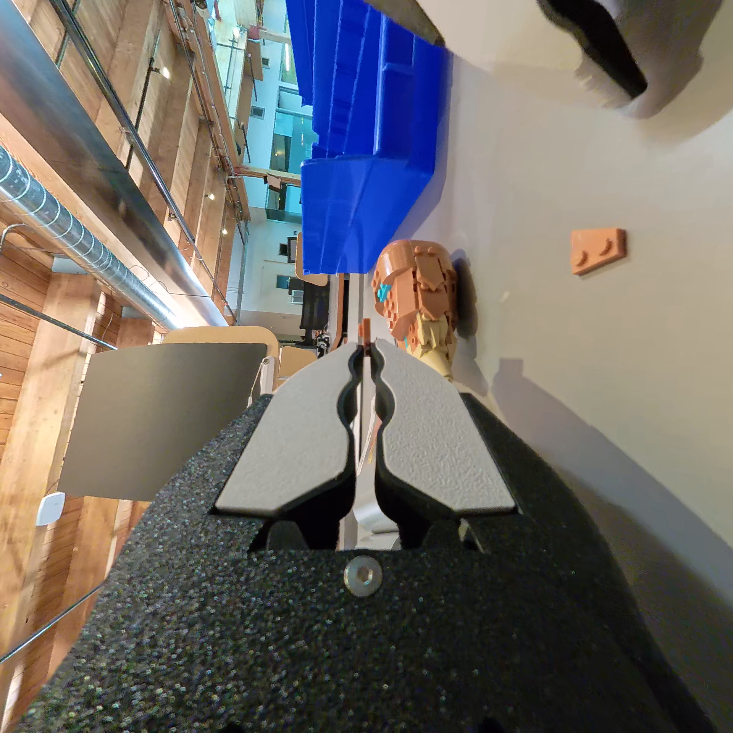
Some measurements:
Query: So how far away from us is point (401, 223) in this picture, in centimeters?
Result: I'd estimate 32.5 centimeters.
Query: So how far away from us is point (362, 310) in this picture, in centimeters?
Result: I'd estimate 52.5 centimeters.
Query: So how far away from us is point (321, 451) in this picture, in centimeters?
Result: I'd estimate 7.6 centimeters.
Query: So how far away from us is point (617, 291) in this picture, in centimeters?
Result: I'd estimate 9.2 centimeters.
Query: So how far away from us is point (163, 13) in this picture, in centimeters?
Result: I'd estimate 440.0 centimeters.
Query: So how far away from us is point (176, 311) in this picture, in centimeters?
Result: I'd estimate 435.5 centimeters.
